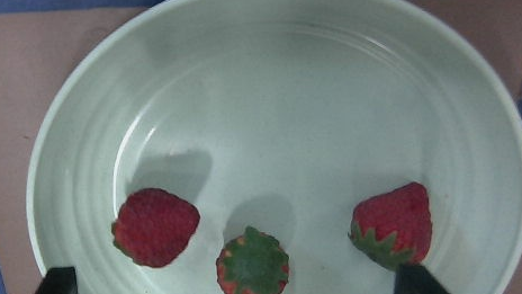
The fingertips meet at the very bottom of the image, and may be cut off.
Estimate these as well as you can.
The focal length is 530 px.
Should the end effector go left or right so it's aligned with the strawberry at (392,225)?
right

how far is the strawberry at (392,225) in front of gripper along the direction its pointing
1.6 inches

